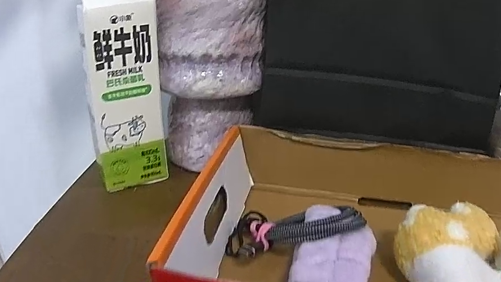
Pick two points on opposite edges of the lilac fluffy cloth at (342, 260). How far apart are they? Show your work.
True span ≈ 5.6 cm
Opposite edges: (294, 254), (370, 265)
Apparent span = sqrt((370 - 294)^2 + (265 - 254)^2) = 77 px
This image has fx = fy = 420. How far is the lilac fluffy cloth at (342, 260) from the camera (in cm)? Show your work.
Depth = focal length * true span / apparent span = 420 * 5.6 / 77 = 30.5 cm
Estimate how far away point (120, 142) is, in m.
0.406
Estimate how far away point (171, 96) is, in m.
0.457
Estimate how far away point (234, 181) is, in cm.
38.3
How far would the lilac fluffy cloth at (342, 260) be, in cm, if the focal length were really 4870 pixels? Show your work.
Depth = focal length * true span / apparent span = 4870 * 5.6 / 77 = 354.2 cm
